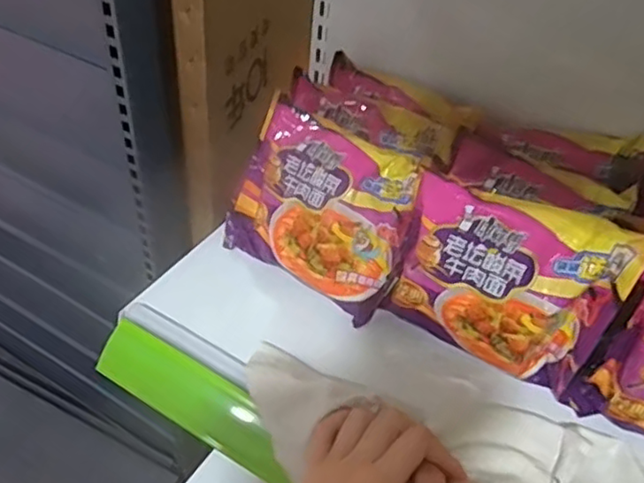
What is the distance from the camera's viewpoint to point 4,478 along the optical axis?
1323mm

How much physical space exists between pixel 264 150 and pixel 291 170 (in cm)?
4.4

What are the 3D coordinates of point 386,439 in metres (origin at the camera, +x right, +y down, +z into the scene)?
(0.042, 0.129, 0.411)

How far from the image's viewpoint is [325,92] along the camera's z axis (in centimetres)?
58.2

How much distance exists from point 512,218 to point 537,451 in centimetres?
16.5

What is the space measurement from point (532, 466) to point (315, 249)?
227 millimetres

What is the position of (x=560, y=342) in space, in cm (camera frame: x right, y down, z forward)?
(17.9, 7.6, 48.4)

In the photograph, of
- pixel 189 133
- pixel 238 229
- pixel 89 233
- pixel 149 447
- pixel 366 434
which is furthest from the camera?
pixel 89 233

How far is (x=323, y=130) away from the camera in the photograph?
53.8cm

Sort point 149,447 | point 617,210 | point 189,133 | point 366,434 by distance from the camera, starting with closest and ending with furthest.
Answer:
point 366,434, point 617,210, point 189,133, point 149,447

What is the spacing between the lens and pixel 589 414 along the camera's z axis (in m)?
0.478

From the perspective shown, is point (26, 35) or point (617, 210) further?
point (26, 35)

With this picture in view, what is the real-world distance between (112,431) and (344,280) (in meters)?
1.092

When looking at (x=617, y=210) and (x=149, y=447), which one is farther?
(x=149, y=447)

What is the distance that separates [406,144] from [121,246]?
1455 millimetres

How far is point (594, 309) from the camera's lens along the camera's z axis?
457 mm

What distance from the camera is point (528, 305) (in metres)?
0.458

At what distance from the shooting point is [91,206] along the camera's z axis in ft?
5.758

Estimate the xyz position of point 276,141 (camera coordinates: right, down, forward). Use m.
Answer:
(-0.040, -0.088, 0.549)

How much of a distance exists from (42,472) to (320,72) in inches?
45.15

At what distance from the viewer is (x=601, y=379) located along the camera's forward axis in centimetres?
47.1

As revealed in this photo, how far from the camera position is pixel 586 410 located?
0.481 m

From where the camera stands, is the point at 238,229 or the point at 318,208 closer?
the point at 318,208
